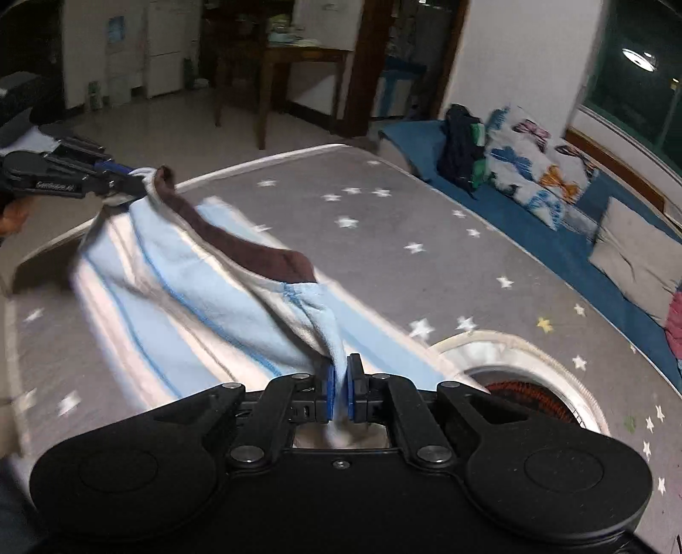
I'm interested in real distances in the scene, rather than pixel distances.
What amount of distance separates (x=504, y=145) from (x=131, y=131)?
3.000 meters

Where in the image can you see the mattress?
(384, 222)

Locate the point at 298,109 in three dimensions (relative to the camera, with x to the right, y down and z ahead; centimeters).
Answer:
(-39.0, -163.7, 269.4)

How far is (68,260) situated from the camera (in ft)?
1.002

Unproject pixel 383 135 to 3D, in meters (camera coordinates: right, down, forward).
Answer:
(0.188, -0.635, 1.269)

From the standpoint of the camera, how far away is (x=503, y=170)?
138.8 cm

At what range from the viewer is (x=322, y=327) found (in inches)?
5.60

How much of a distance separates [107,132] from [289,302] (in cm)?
343.3

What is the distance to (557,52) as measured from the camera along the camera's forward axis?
1.089 meters

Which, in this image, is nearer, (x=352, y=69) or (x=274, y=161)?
(x=274, y=161)

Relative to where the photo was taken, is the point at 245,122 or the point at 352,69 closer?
the point at 352,69

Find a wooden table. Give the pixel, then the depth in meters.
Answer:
(305, 53), 1.800 meters

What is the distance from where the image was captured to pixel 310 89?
2494mm

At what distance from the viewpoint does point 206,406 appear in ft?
0.251

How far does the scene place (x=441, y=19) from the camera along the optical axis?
8.666 feet

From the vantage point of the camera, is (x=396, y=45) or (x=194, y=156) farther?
(x=396, y=45)

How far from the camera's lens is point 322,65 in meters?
2.261

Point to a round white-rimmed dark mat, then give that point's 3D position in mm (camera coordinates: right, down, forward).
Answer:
(533, 392), at (210, 119, 288)

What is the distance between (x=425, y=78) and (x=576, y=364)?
3626 millimetres

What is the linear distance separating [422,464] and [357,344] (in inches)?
9.42

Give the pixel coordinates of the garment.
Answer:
[192,298]
